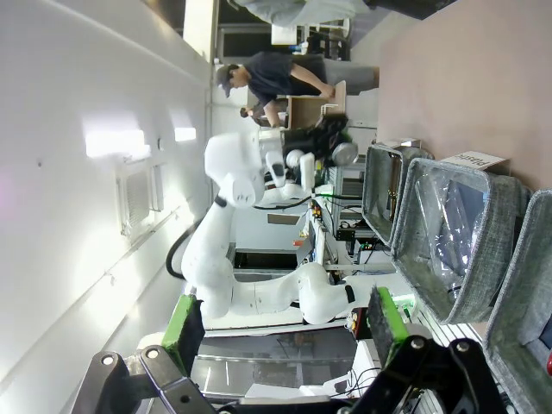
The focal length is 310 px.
Measured from the camera, the spot at 215,227 is 801 millimetres away.
The range from the camera to the spot at 111,268 is 2302 millimetres.
Measured from the camera, the spot at 97,136 is 2114 millimetres away.
Along the viewing axis, the spot at 429,201 lies beyond the spot at 518,168 by 234 millimetres.
The spot at 447,61 is at a depth of 541 millimetres.
Looking through the camera, the spot at 77,115 is about 1832 millimetres away.
